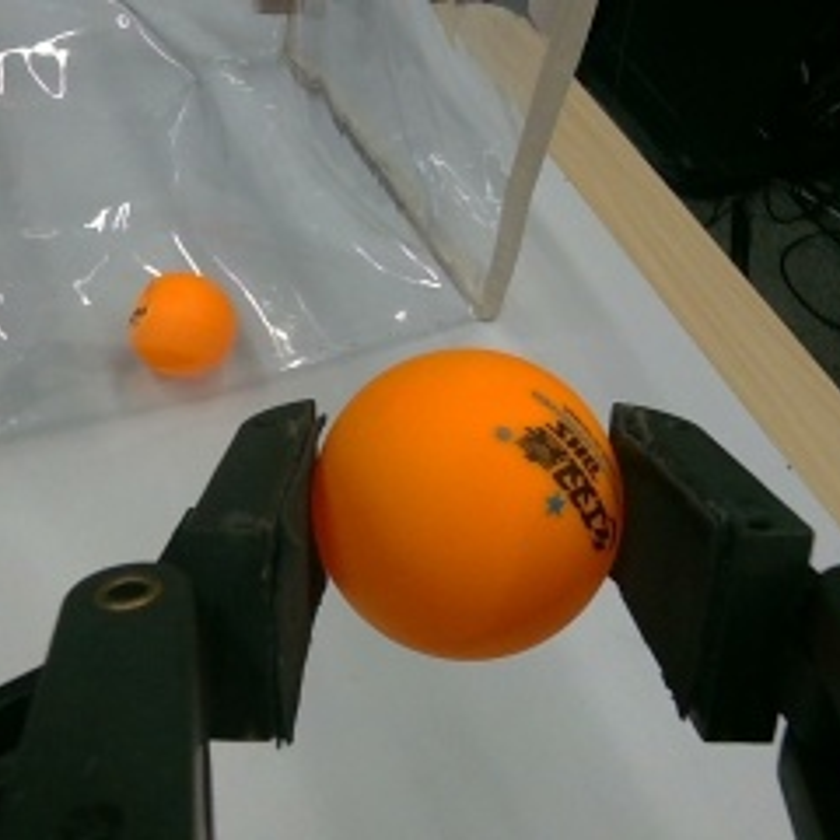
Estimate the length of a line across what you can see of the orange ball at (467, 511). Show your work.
Actual size ~ 3.6 cm
Endpoints: (467, 351), (467, 656)
Apparent size = 656 - 351 = 305 px
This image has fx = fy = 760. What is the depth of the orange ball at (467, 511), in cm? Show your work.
Distance from the camera = focal length * actual size / apparent size = 760 * 3.6 / 305 = 9.0 cm
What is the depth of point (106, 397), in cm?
28.6
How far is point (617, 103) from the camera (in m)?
1.613
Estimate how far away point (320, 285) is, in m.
0.343
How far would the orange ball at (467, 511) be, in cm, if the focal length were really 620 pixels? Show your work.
Distance from the camera = focal length * actual size / apparent size = 620 * 3.6 / 305 = 7.3 cm
